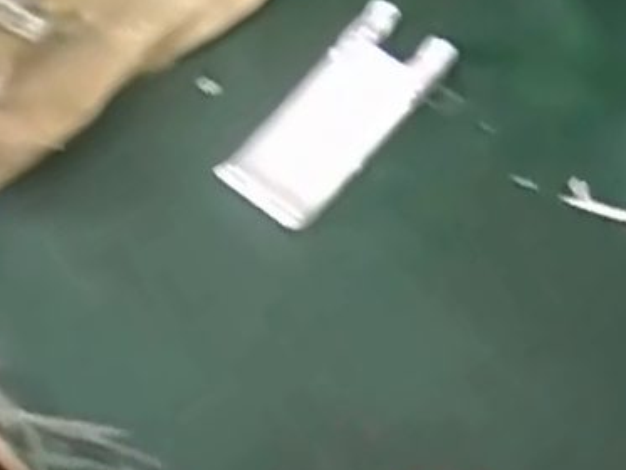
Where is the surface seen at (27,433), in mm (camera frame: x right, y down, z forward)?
(-105, 73, 397)

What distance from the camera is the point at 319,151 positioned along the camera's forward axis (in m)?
0.44

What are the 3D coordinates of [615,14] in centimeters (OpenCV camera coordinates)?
(13.1, -9.5, 47.3)

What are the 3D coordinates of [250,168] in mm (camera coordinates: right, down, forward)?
(-24, -26, 431)

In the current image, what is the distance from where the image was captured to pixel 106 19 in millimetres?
462

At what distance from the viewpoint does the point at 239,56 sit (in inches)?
18.27

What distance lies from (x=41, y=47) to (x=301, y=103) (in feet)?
0.36

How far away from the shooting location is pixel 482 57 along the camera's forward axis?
0.46 meters

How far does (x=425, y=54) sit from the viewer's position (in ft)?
1.49

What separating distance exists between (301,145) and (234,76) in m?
0.05

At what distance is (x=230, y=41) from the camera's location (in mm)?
467

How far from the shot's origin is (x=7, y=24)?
444 millimetres

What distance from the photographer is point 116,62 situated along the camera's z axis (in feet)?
1.49

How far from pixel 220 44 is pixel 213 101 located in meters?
0.03

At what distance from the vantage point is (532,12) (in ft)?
1.56
